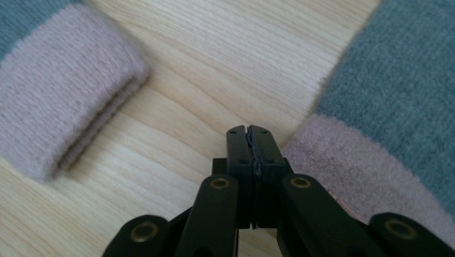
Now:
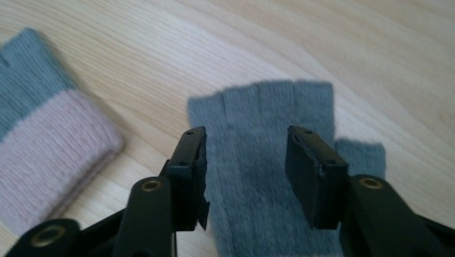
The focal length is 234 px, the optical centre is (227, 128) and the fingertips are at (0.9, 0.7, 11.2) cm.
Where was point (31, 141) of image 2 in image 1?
[35, 65]
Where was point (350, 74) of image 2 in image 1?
out of view
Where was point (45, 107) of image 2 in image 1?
[49, 24]
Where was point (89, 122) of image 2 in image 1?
[106, 41]
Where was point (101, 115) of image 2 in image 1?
[120, 34]
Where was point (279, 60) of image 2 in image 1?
out of view
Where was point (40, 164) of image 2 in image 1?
[48, 92]
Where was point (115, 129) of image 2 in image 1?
[138, 52]
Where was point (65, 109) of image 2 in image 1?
[75, 26]
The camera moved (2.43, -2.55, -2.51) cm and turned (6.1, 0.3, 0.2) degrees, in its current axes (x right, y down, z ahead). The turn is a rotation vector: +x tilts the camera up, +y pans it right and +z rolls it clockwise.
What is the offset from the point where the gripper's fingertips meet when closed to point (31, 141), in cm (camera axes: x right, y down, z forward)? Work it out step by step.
Same point in image 1: (35, 65)
Lens distortion: small
Without the rotation = (35, 65) rotated by (-6.1, -0.3, -0.2) degrees = (37, 92)
Parallax in y = 92 - 141 = -49 px
Pixels from centre = 92 - 128 = -36 px
Depth = (focal length * move down - pixels from centre * move ahead) / parallax = (234 * (-2.55) - (-36) * (-2.51)) / (-49) = (-596.7 - 90.36) / (-49) = -687.06 / (-49) = 14.0 cm
Right of the camera = (x - centre x) * depth / focal length = (31 - 227) * 14.0 / 234 = -11.7 cm
Down from the camera = (y - centre y) * depth / focal length = (141 - 128) * 14.0 / 234 = 0.8 cm
Offset = (right, down, depth) - fingertips = (-11.7, 0.8, 14.0) - (0.9, 0.7, 11.2) = (-12.6, 0.1, 2.8) cm
Between the fingers? no
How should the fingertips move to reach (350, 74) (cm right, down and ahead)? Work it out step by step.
Same point in image 1: out of view, so can't triangulate
Depth by eye ≈ 15.0 cm
Right of the camera = (x - centre x) * depth / focal length = (350 - 227) * 15.0 / 234 = 7.9 cm
Down from the camera = (y - centre y) * depth / focal length = (74 - 128) * 15.0 / 234 = -3.5 cm
Offset = (right, down, depth) - fingertips = (7.9, -3.5, 15.0) - (0.9, 0.7, 11.2) = (7.0, -4.2, 3.8) cm
Between the fingers? no
